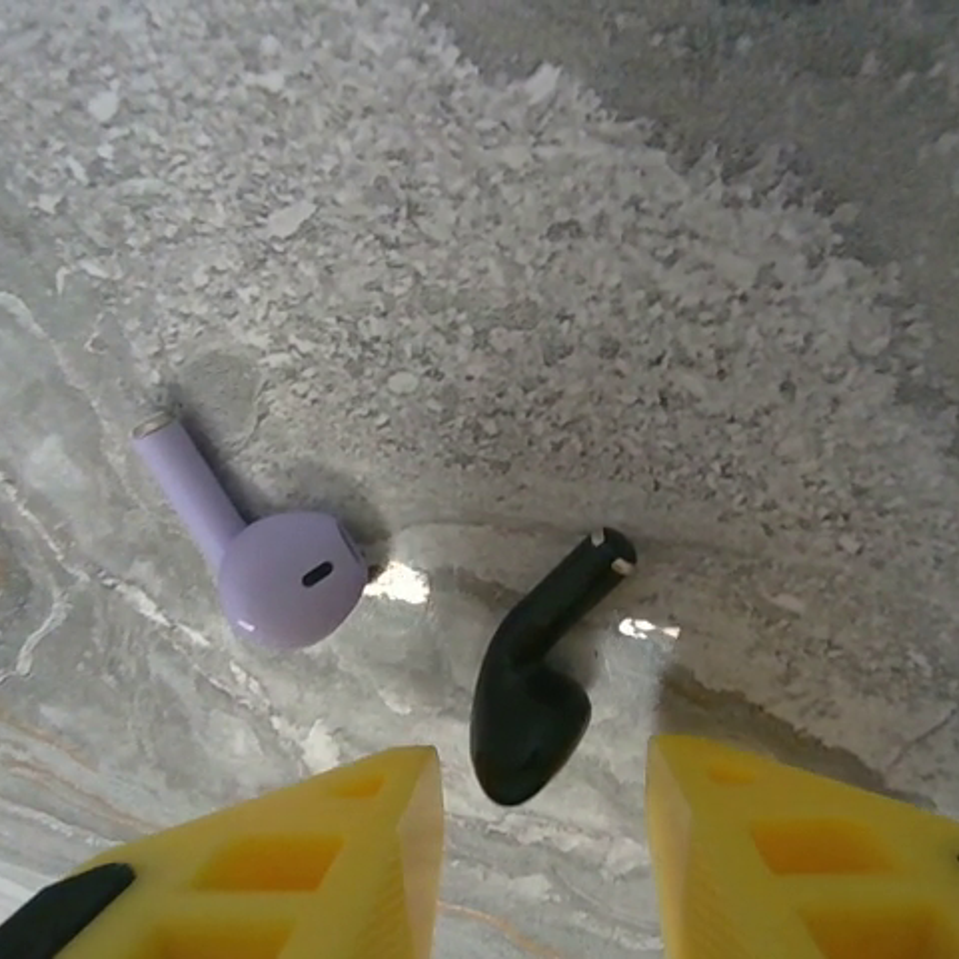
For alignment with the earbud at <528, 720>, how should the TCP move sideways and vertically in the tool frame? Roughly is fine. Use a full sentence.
Lining up the fingers on the earbud at <528, 720> means moving them 0 cm to the left and 1 cm up.
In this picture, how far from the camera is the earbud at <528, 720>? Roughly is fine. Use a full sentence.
Seen from the camera, the earbud at <528, 720> lies at a depth of 9 cm.
